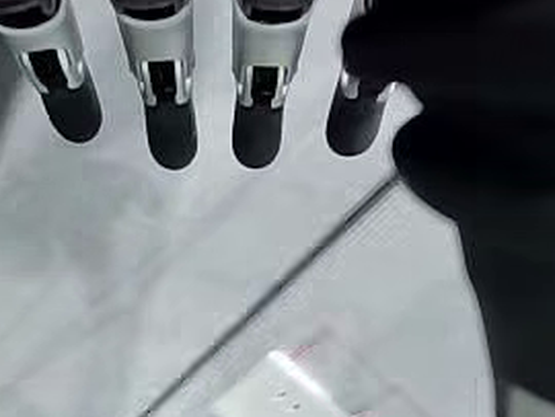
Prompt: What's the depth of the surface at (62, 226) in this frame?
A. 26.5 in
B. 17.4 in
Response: B

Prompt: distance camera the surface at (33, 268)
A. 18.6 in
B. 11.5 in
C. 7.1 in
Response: A

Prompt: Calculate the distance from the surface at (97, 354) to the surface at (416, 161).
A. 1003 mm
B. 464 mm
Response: B

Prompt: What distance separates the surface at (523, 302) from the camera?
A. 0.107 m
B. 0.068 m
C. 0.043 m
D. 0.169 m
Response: B

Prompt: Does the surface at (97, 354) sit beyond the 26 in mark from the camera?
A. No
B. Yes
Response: A

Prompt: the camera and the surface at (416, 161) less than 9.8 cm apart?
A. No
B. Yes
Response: B

